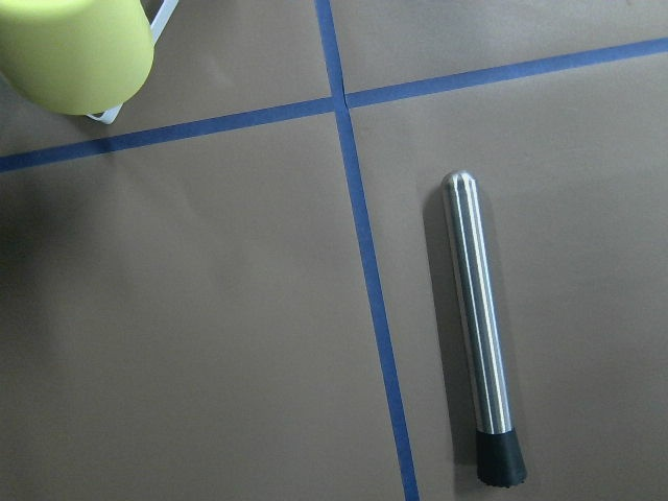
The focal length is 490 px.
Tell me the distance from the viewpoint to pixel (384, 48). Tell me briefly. Depth: 0.323 m.
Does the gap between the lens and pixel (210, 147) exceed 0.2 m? Yes
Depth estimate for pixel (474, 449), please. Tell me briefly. It's roughly 0.339 m from the lens.
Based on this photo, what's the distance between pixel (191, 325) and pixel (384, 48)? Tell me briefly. Close to 0.226 m.
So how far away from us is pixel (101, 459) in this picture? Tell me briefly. Its depth is about 0.331 m.
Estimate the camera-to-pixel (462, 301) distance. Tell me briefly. Its depth is about 0.321 m.
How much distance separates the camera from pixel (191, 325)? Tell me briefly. It's about 0.328 m away.
